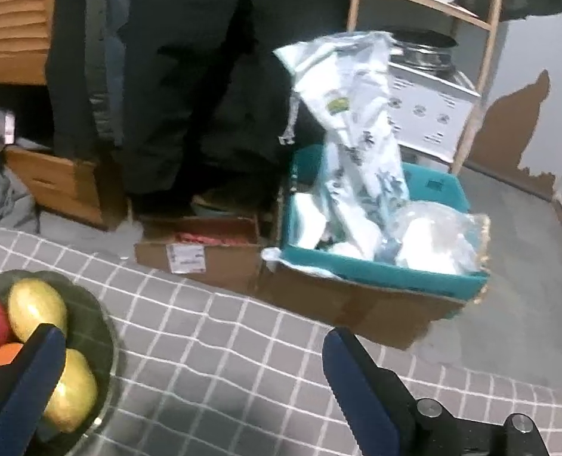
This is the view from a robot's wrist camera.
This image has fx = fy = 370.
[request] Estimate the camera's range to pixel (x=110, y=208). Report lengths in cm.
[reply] 89.4 centimeters
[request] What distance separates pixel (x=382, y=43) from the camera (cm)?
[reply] 54.1 centimeters
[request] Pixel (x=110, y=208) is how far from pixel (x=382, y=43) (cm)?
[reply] 76.1 centimeters
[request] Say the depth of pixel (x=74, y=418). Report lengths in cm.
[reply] 25.5 centimeters
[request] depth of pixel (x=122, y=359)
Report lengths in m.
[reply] 0.343 meters
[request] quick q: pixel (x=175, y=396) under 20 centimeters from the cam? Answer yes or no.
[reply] No
